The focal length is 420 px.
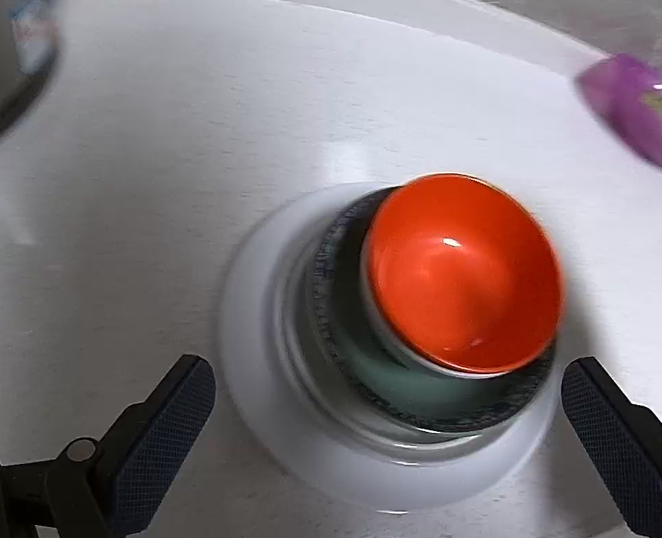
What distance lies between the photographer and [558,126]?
39.3 centimetres

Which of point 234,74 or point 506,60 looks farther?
point 506,60

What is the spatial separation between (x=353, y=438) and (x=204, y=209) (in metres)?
0.155

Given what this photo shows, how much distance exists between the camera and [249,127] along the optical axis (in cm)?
28.4

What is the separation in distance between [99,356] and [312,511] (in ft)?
0.422

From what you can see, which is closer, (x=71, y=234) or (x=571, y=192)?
(x=71, y=234)

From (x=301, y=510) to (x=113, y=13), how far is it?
44.6 centimetres

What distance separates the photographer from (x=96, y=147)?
0.248m

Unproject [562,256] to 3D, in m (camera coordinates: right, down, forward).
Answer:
(0.179, -0.008, 0.293)

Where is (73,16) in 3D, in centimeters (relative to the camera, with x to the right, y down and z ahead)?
(-27.6, -24.8, 31.3)

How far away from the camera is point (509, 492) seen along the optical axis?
0.197 metres

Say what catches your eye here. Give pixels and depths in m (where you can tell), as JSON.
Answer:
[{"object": "dark blue-patterned plate", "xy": [510, 396]}, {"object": "white speckled bench", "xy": [234, 88], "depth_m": 0.303}, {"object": "large white plate", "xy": [262, 348]}, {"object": "pale green bowl", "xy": [394, 376]}]

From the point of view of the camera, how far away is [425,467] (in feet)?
0.640

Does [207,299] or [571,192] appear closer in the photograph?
[207,299]

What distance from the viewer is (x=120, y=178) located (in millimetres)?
241

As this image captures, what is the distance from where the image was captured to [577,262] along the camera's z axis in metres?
0.294

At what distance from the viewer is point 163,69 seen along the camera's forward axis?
11.70 inches

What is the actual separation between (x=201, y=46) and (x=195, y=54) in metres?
0.014
